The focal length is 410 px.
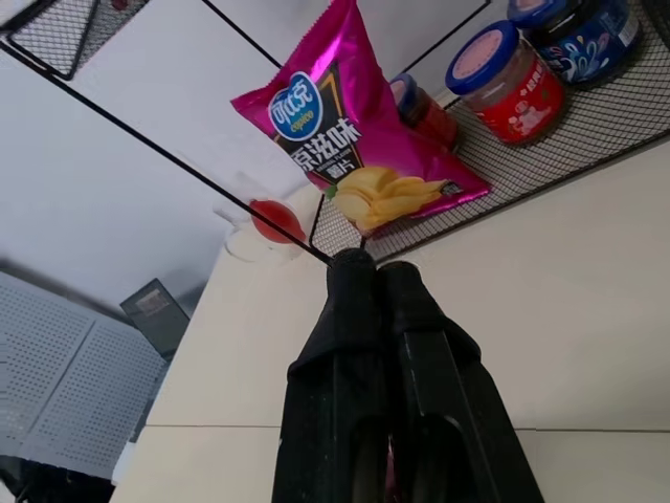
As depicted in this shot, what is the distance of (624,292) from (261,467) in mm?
323

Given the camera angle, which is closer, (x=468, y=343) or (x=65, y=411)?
(x=468, y=343)

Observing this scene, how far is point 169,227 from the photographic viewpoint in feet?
2.956

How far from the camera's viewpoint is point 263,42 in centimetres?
47.4

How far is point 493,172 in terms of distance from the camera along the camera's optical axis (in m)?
0.340

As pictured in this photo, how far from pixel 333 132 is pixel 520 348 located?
0.637ft

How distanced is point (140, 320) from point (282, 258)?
2.563 ft

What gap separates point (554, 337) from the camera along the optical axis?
0.758ft

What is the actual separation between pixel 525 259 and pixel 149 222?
824 mm

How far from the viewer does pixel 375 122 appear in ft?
0.982

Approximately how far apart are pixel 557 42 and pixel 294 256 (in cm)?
38.1

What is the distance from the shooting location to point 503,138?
1.066 ft

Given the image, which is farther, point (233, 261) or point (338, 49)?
point (233, 261)

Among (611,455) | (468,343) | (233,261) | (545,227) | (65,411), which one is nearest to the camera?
(468,343)

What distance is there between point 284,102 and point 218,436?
1.215 ft

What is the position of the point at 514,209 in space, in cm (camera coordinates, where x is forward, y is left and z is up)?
(30.2, -13.6, 3.3)

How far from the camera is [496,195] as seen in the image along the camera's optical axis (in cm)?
32.1

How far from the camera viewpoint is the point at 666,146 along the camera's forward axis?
23.7cm

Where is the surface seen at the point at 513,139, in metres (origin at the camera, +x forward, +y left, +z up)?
(0.319, -0.143, 0.089)

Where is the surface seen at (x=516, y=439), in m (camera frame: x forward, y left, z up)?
(0.060, -0.027, -0.027)

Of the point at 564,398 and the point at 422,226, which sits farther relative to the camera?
the point at 422,226

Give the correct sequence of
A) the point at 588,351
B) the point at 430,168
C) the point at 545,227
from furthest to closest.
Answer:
the point at 430,168 → the point at 545,227 → the point at 588,351

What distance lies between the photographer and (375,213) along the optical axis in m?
0.359
